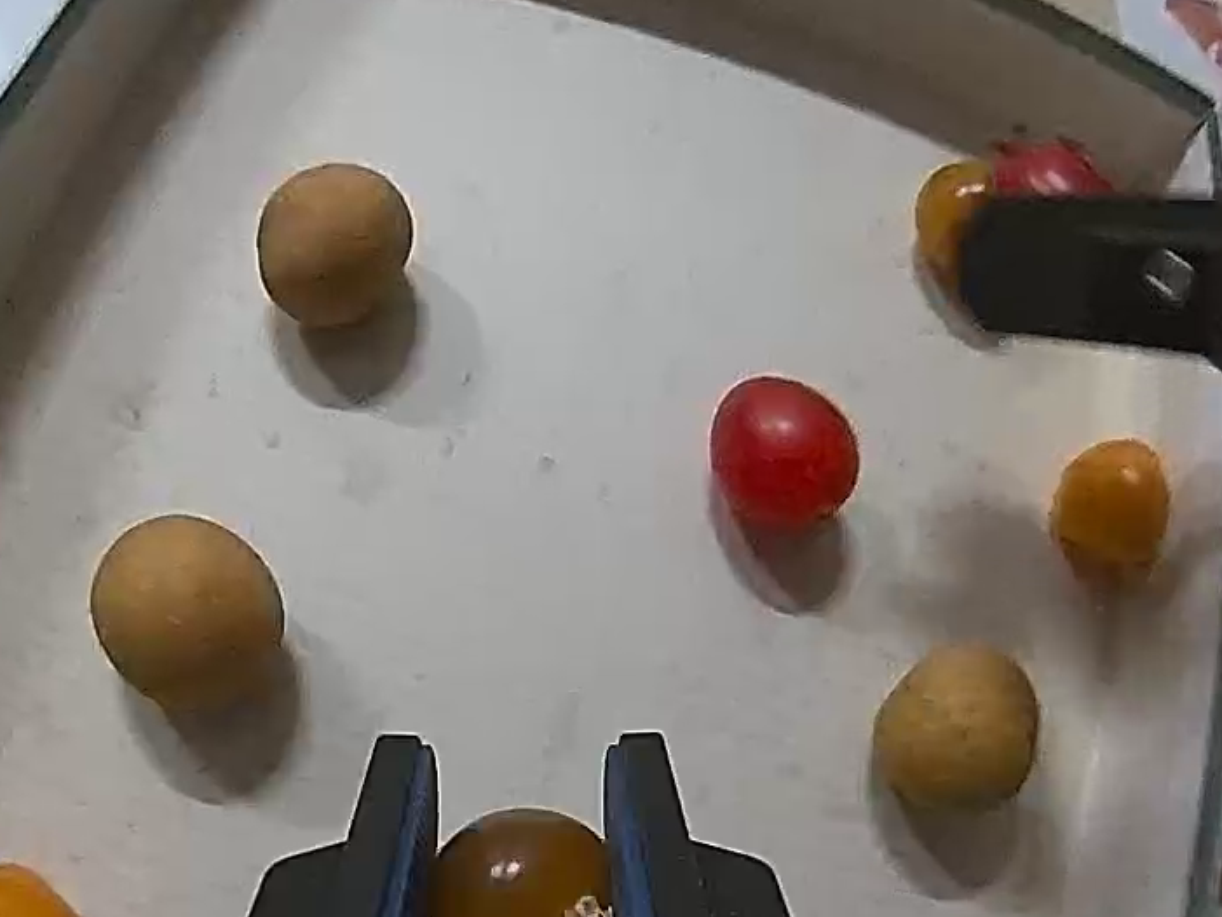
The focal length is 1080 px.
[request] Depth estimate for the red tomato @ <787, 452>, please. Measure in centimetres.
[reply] Roughly 15.4 cm from the viewpoint.
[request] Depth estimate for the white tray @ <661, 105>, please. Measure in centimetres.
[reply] Roughly 19.8 cm from the viewpoint.
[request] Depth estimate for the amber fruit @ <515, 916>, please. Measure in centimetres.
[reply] Roughly 11.2 cm from the viewpoint.
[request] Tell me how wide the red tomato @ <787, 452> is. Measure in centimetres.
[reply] Approximately 2.3 cm.
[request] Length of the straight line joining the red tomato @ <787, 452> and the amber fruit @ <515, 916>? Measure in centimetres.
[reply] About 7.8 cm.
